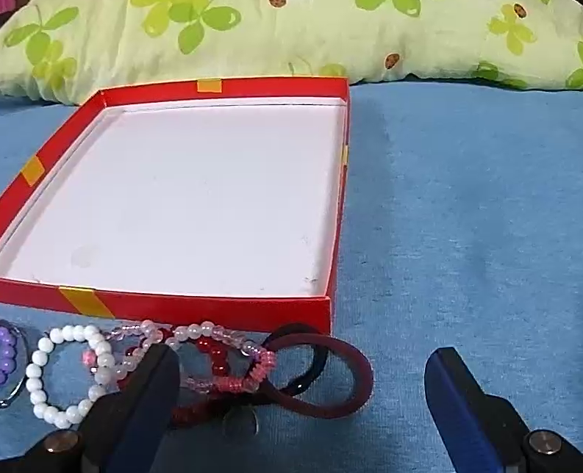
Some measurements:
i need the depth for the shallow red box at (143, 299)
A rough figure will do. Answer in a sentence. That's 0.23 metres.
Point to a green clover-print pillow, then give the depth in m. (290, 16), 0.44 metres
